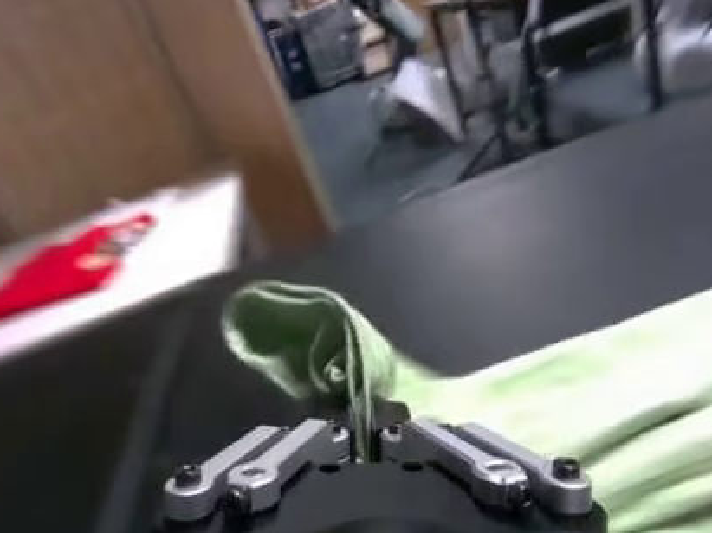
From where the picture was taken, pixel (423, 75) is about 3329 mm away.
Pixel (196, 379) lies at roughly 455 mm from the camera.
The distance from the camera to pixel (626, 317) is 351 mm.
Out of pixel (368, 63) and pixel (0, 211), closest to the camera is pixel (0, 211).
